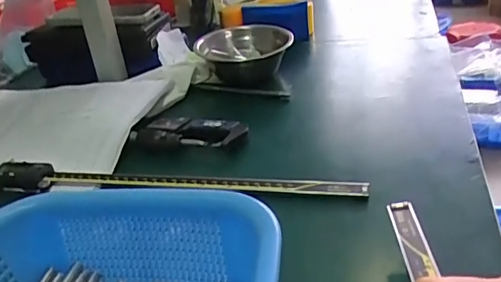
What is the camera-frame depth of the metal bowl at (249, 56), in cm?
67.2
